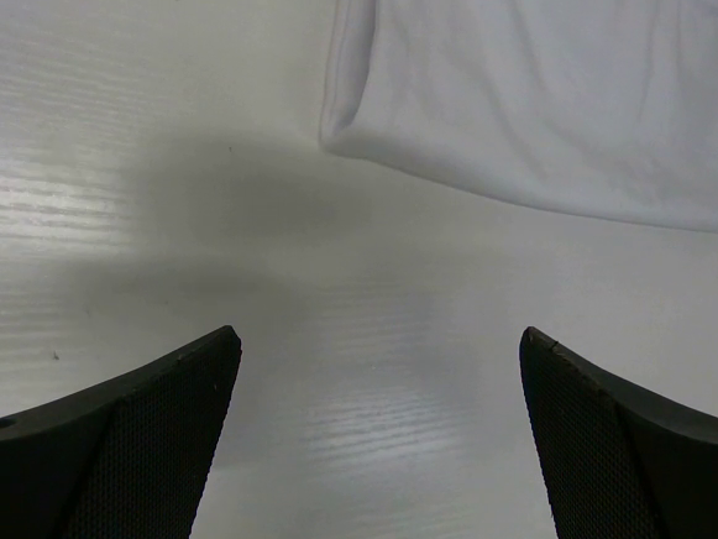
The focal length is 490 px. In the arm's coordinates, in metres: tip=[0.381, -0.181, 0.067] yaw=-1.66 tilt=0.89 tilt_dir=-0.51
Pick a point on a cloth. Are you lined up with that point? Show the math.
Cloth: pixel (619, 99)
Spot straight below the gripper: (321, 310)
Offset right in the picture: about 0.158 m
Offset up in the picture: about 0.100 m
Picture right, in the arm's axes = (cos(yaw), sin(yaw)) = (cos(-1.66), sin(-1.66)) = (-0.089, -0.996)
Picture up, in the arm's axes = (-sin(yaw), cos(yaw)) = (0.996, -0.089)
Move = offset right * picture right + offset up * picture up = 0.158 * (-0.089, -0.996) + 0.100 * (0.996, -0.089) = (0.086, -0.166) m
Target = tip + move = (0.381, -0.181) + (0.086, -0.166) = (0.467, -0.347) m
Distance to move = sqrt(0.086^2 + (-0.166)^2) = 0.187 m
Lined up (within 0.02 m)? 0.187 >= 0.02, so no
